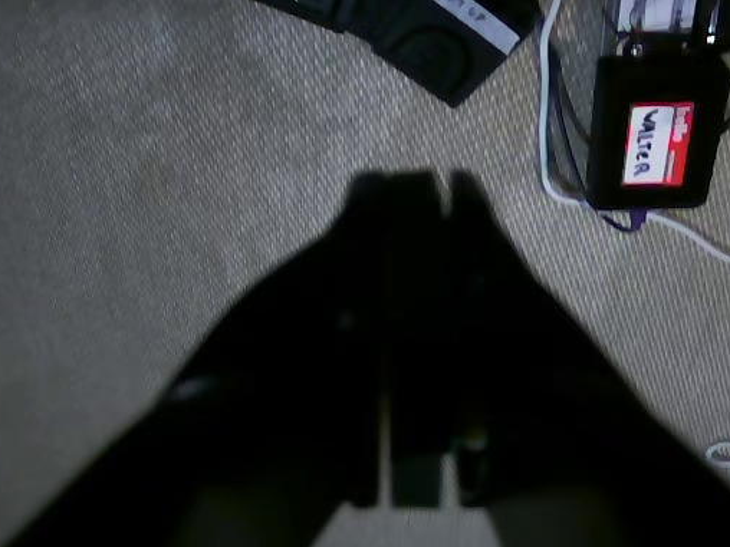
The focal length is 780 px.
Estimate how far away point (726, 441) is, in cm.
104.2
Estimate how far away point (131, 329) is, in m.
0.914
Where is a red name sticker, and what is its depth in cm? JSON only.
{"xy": [658, 144], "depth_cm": 69.5}
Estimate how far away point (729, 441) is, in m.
1.043
